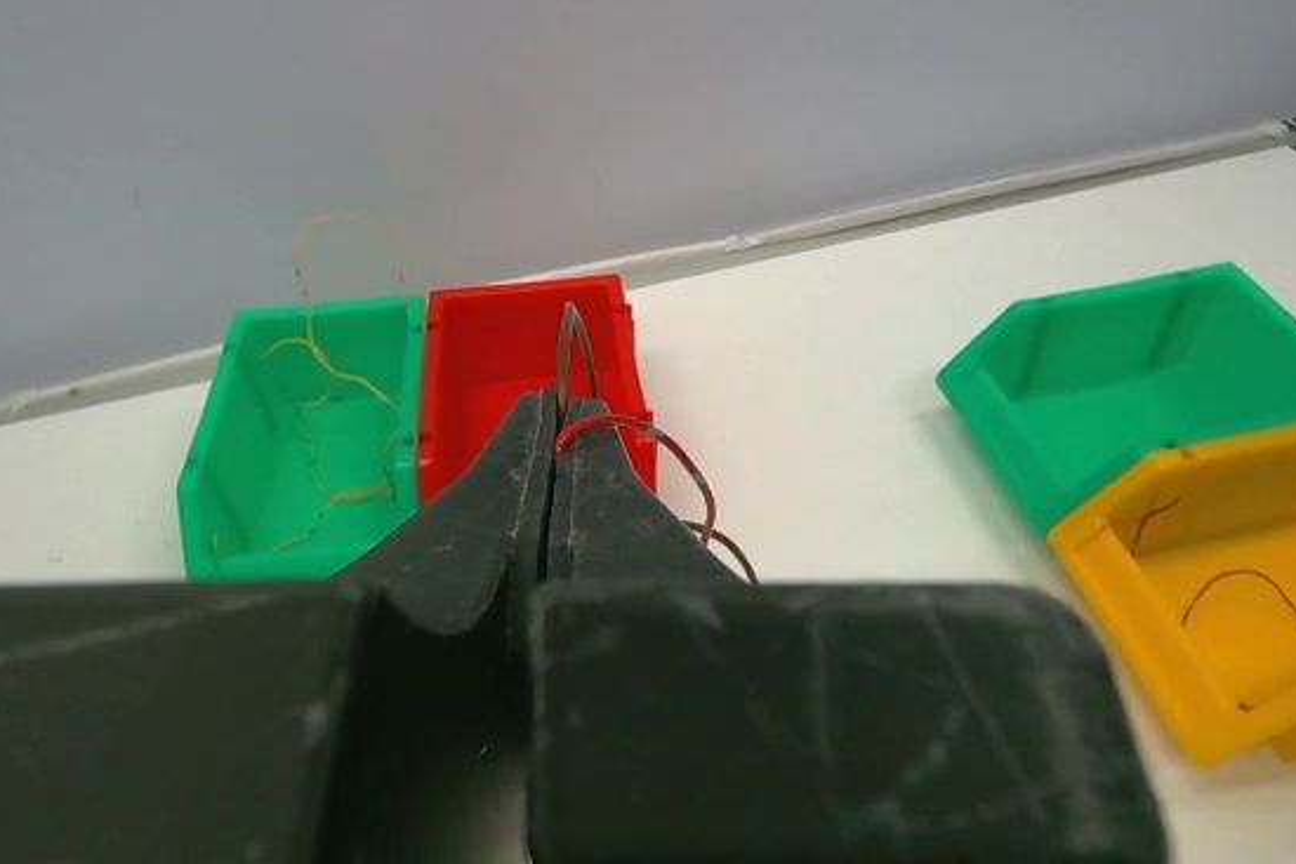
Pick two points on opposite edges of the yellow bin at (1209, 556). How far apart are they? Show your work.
Physical size ≈ 14.0 cm
Edge pixels: (1198, 443), (1198, 761)
Size in the image = 761 - 443 = 318 px
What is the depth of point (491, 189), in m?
0.658
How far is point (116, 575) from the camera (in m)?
0.517
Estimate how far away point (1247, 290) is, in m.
0.525
